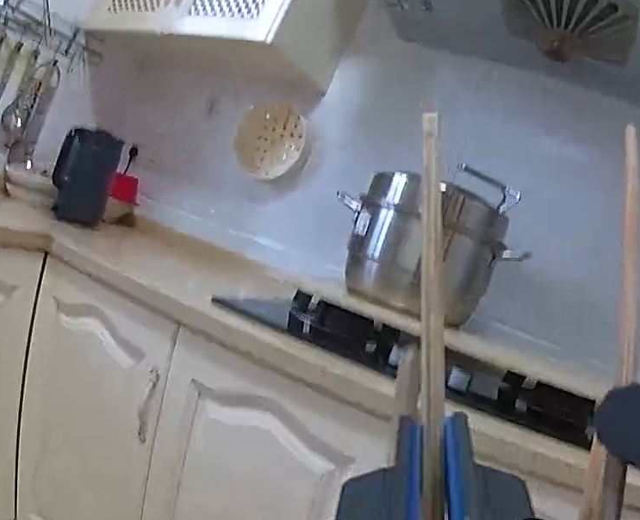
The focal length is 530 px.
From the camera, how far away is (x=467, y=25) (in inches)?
46.09

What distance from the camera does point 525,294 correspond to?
117.5 cm

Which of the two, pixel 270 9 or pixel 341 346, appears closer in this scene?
pixel 341 346

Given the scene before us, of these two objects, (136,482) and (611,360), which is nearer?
(136,482)

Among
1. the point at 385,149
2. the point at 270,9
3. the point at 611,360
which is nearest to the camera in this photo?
the point at 611,360

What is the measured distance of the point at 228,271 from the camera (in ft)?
4.238

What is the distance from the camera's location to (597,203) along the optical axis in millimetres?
1122

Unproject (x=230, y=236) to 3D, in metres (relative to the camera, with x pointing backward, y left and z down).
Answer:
(-1.543, 0.265, -0.071)

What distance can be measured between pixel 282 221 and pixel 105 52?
922 mm

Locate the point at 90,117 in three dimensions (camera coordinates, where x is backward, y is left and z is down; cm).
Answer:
(-171.4, 83.3, -50.5)

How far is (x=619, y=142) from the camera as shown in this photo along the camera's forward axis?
3.649 ft

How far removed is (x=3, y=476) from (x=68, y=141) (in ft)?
2.721

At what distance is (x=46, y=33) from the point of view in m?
1.424

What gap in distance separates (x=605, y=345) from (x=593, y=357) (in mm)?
40

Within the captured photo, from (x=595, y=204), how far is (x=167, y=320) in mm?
969

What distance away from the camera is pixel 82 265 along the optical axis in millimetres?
996

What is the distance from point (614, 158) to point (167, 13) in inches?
50.02

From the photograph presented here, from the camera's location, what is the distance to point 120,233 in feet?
4.486

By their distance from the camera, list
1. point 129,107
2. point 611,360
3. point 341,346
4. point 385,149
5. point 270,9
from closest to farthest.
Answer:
point 341,346
point 611,360
point 270,9
point 385,149
point 129,107

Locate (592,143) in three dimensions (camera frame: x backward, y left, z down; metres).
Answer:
(-1.141, -0.646, -0.296)

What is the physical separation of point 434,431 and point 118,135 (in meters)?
1.905

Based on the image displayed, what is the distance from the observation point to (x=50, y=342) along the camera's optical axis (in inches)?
40.44

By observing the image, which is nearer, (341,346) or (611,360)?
(341,346)
